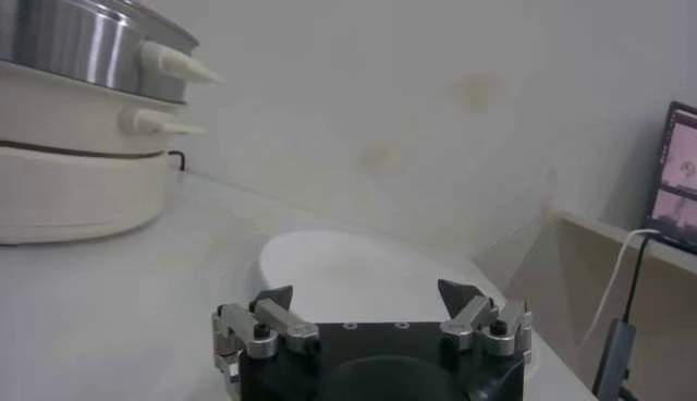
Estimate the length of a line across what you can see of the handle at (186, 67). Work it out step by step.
True span ≈ 8.9 cm
Endpoints: (140, 52), (222, 79)
Span in the image = √((222 - 140)² + (79 - 52)²) = 86 px
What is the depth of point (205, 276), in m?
0.356
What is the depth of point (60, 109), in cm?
28.3
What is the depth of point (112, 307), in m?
0.269
